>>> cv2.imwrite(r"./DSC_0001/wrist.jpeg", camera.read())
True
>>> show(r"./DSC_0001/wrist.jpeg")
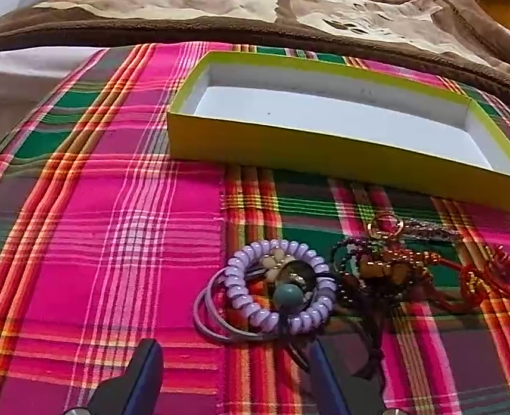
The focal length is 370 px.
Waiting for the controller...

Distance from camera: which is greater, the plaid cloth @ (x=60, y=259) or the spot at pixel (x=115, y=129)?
The spot at pixel (x=115, y=129).
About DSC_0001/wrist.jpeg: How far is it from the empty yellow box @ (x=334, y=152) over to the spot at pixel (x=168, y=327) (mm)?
145 millimetres.
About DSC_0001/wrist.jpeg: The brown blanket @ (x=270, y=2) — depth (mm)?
1044 millimetres.
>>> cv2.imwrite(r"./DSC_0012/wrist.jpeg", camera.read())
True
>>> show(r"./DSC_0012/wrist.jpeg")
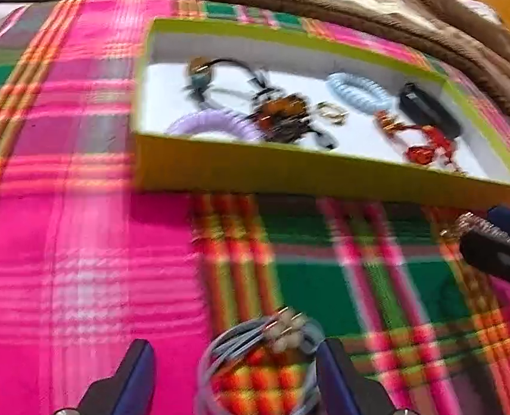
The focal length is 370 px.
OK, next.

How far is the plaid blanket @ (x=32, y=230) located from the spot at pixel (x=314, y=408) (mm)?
137 millimetres.
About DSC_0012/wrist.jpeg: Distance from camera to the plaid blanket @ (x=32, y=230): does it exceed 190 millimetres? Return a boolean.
False
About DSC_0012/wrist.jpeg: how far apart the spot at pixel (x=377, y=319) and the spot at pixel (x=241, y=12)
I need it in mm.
339 millimetres.
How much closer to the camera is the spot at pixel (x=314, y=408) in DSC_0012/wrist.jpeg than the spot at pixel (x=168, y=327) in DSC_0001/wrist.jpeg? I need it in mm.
29 millimetres.
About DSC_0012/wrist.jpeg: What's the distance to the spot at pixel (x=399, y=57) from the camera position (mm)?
393 millimetres.
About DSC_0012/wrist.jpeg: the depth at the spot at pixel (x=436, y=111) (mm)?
301 millimetres.
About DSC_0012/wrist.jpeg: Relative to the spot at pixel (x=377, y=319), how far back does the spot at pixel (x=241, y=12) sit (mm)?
205 millimetres.
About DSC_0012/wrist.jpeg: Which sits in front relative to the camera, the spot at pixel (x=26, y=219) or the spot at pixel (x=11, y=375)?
The spot at pixel (x=11, y=375).
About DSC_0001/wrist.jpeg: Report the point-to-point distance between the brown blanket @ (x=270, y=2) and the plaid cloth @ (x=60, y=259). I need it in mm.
1120 millimetres.
